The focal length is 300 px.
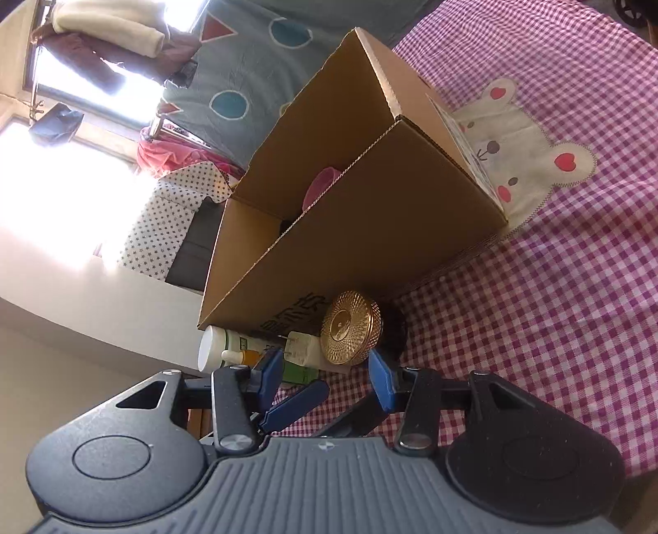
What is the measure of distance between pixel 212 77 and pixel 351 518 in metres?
1.700

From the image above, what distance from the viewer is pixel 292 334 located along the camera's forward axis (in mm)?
261

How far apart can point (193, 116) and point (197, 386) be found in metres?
1.775

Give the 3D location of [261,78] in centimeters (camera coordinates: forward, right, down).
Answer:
(125.6, -31.8, -99.6)

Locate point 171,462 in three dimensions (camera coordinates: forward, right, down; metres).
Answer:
(0.047, -0.030, 0.036)

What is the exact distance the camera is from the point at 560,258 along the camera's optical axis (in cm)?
13.2

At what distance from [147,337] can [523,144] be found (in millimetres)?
1021

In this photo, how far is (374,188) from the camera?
0.146m

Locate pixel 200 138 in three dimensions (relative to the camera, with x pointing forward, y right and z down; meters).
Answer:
(1.543, -0.728, -0.827)

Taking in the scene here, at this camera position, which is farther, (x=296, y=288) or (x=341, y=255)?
(x=296, y=288)

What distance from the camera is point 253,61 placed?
1169 millimetres

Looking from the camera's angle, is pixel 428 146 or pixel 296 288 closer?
pixel 428 146

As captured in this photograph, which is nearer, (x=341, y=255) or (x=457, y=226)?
(x=457, y=226)

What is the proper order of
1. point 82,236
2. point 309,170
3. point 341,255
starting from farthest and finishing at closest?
point 82,236 > point 309,170 > point 341,255

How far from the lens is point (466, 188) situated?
14.5 cm

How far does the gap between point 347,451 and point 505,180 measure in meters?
0.199

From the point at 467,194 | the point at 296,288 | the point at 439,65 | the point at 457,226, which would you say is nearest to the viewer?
the point at 467,194

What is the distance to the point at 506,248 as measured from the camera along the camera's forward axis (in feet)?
0.545

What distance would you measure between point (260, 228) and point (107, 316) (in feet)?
2.352

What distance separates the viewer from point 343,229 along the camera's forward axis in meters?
0.173

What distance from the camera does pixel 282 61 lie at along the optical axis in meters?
1.176

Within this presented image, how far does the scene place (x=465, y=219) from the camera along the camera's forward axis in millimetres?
165

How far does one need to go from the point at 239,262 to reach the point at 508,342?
318mm
